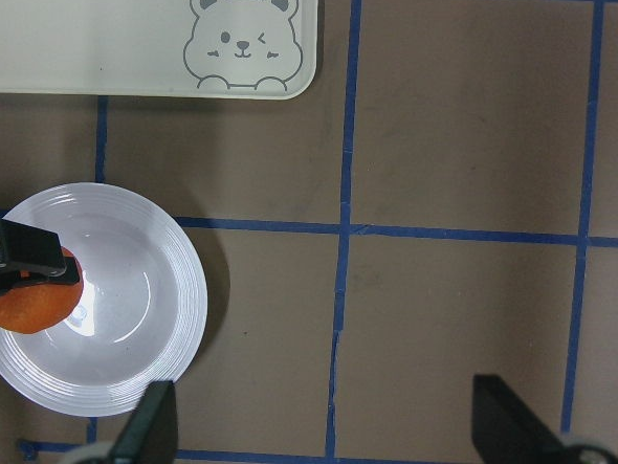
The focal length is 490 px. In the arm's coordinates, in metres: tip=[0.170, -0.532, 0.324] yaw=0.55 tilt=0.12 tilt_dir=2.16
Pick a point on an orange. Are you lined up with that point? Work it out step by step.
Orange: at (29, 309)
Going straight down, the gripper lands at: (300, 274)
Error right in the picture ≈ -0.205 m
Error up in the picture ≈ -0.008 m
Picture right, in the arm's axes = (cos(yaw), sin(yaw)) = (cos(0.55), sin(0.55)) = (0.853, 0.523)
Picture up, in the arm's axes = (-sin(yaw), cos(yaw)) = (-0.523, 0.853)
Move = error right × picture right + error up × picture up = -0.205 × (0.853, 0.523) + (-0.008) × (-0.523, 0.853) = (-0.171, -0.114) m
New position = tip + move = (0.170, -0.532) + (-0.171, -0.114) = (-0.001, -0.646) m
Length of the move = √((-0.171)² + (-0.114)²) = 0.206 m
Lined up (within 0.02 m)? 0.206 ≥ 0.02, so no
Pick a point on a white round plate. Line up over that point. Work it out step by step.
White round plate: at (132, 333)
Going straight down, the gripper lands at: (300, 274)
Error right in the picture ≈ -0.169 m
Error up in the picture ≈ -0.056 m
Picture right, in the arm's axes = (cos(yaw), sin(yaw)) = (cos(0.55), sin(0.55)) = (0.853, 0.523)
Picture up, in the arm's axes = (-sin(yaw), cos(yaw)) = (-0.523, 0.853)
Move = error right × picture right + error up × picture up = -0.169 × (0.853, 0.523) + (-0.056) × (-0.523, 0.853) = (-0.115, -0.136) m
New position = tip + move = (0.170, -0.532) + (-0.115, -0.136) = (0.055, -0.668) m
Length of the move = √((-0.115)² + (-0.136)²) = 0.178 m
Already lined up (within 0.02 m)? 0.178 ≥ 0.02, so no
